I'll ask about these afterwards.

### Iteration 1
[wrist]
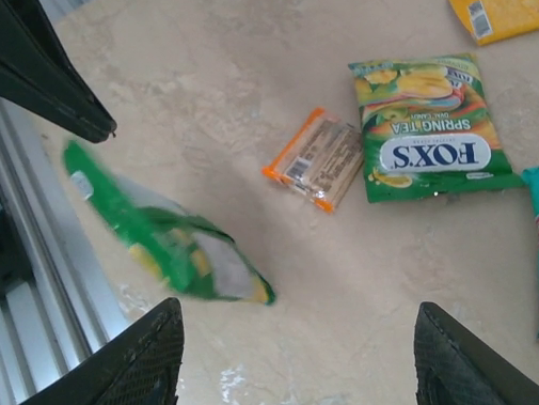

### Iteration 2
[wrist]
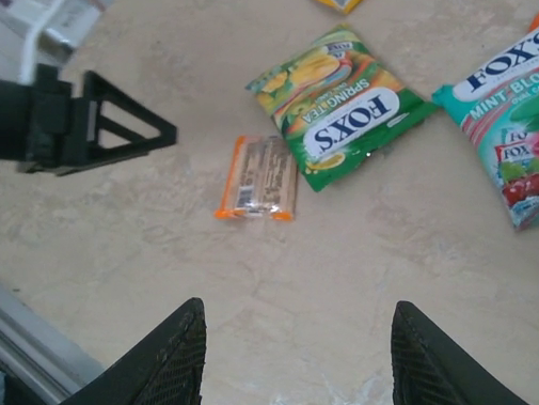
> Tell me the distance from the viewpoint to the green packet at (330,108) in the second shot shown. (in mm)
Its depth is about 402 millimeters.
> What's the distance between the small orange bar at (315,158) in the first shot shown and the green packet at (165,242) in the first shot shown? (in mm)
Around 204 millimeters, point to point.
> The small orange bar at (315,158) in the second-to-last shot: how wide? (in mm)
That'd be about 73 millimeters.
